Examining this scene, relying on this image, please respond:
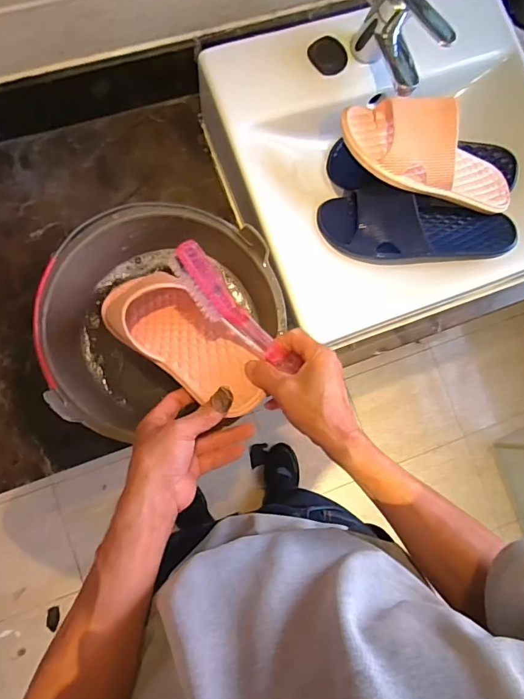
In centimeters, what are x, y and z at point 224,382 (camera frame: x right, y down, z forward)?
(-3.9, 3.7, 49.5)

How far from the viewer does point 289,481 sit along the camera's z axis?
4.231ft

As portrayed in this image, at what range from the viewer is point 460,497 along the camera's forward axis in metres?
1.361

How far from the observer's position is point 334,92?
0.633 metres

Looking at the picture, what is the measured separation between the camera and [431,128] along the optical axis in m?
0.549

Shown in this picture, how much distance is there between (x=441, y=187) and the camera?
23.25 inches

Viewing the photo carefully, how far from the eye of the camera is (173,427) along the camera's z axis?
0.428 m

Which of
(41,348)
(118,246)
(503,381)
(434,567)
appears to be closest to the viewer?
(434,567)

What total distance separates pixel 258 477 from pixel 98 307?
0.893 meters

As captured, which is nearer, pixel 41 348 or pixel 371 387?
pixel 41 348

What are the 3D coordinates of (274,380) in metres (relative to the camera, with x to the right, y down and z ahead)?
(0.013, 0.031, 0.447)

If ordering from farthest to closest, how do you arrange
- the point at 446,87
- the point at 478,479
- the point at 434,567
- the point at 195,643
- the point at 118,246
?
the point at 478,479 → the point at 446,87 → the point at 118,246 → the point at 434,567 → the point at 195,643

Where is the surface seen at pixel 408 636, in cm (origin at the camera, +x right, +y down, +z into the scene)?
(8.4, 16.6, 25.4)

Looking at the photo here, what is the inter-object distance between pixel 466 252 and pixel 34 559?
1389 millimetres

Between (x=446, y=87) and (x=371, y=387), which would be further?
(x=371, y=387)

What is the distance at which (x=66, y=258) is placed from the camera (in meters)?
0.546

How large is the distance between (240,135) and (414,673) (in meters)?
0.609

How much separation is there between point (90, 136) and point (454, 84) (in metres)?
0.555

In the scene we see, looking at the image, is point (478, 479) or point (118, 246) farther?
point (478, 479)

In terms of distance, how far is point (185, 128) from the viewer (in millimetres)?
764

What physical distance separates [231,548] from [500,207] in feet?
1.856

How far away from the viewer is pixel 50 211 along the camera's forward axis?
739 millimetres

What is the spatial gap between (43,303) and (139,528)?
29.3 cm
